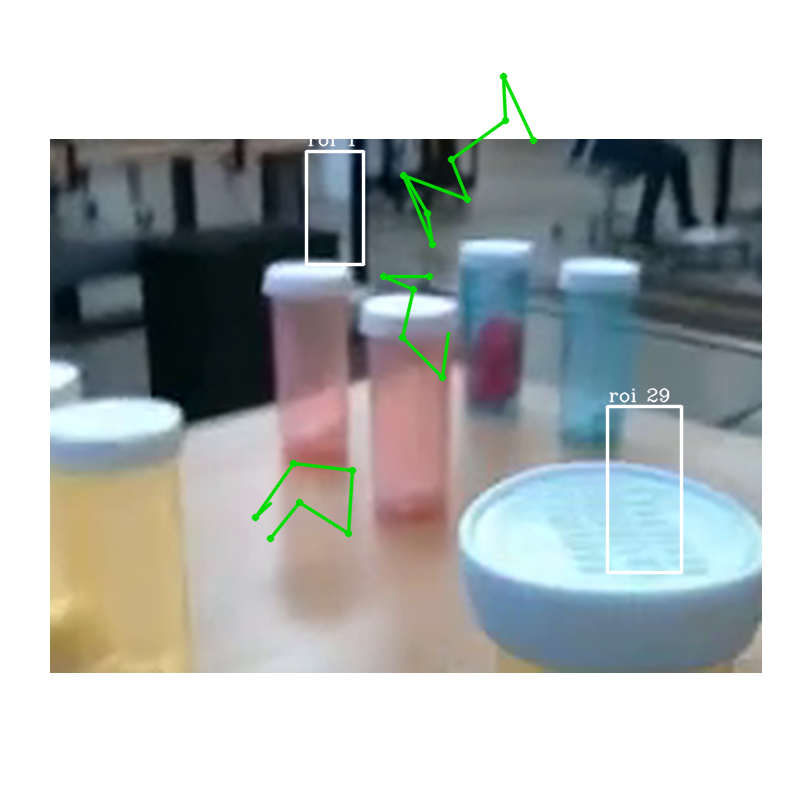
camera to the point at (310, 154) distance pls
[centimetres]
404.3 centimeters
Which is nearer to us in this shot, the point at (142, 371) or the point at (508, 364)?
the point at (508, 364)
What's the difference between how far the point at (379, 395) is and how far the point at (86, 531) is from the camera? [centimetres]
10.2 centimeters
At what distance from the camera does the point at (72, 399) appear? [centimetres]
24.3 centimeters
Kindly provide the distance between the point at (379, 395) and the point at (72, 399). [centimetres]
9.8 centimeters
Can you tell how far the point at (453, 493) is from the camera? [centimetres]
35.2 centimeters
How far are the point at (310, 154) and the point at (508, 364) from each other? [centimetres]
373.3 centimeters
